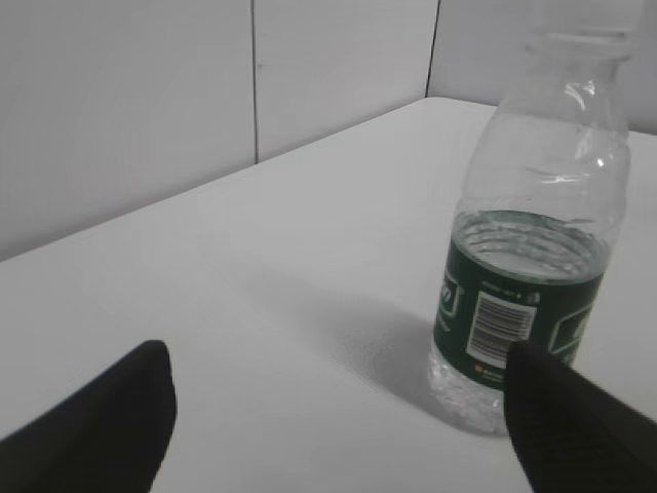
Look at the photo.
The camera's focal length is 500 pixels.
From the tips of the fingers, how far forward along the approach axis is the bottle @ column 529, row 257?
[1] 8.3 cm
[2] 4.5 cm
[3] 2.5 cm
[1]
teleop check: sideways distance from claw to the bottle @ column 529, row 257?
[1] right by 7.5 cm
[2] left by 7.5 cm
[1]
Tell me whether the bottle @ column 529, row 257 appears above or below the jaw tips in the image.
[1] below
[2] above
[2]
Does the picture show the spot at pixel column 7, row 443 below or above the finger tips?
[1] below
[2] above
[1]
